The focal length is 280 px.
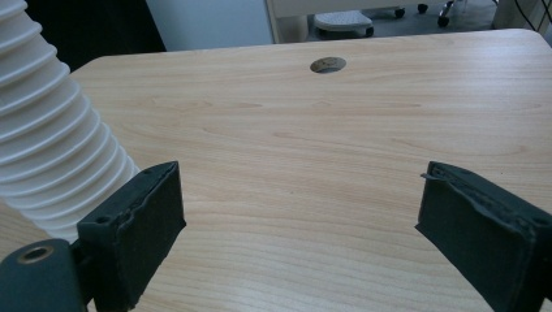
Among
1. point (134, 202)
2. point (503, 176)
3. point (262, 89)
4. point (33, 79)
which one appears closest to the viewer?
point (134, 202)

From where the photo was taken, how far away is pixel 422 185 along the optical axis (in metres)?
0.213

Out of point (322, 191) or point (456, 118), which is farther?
point (456, 118)

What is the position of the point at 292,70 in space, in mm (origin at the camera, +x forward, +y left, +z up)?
(395, -25, 120)

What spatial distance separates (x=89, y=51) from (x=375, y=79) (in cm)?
154.1

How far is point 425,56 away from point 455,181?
33.1cm

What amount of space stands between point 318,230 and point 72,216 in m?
0.184

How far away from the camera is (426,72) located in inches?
12.79

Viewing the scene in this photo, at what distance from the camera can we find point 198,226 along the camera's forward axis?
22.6cm

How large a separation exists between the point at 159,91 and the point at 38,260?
418mm

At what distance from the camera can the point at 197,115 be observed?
0.358 metres

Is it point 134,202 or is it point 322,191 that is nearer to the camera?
point 134,202

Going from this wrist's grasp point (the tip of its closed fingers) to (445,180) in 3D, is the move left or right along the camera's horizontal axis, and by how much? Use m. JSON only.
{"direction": "right", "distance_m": 0.041}

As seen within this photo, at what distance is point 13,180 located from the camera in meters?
0.179

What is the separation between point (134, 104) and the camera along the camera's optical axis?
16.42 inches

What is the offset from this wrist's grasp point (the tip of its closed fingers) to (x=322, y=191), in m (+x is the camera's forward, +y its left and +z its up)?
(0.115, -0.029, -0.020)

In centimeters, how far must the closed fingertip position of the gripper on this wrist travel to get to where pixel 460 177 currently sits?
5.5

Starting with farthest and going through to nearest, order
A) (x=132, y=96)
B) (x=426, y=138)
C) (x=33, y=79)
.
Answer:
(x=132, y=96) → (x=426, y=138) → (x=33, y=79)

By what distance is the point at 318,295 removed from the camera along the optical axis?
170mm

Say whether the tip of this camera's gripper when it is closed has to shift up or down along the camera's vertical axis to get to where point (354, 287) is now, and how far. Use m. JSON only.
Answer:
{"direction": "down", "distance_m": 0.071}

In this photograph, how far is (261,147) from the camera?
0.284 meters

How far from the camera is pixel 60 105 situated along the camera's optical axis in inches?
7.19

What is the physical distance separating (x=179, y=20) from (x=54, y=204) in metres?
1.757

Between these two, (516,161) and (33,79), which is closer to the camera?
(33,79)

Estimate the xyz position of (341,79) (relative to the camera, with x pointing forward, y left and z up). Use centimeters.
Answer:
(35.0, -8.3, 9.5)

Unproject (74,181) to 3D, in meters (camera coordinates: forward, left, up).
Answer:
(0.200, 0.142, -0.018)

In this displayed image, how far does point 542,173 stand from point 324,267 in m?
0.170
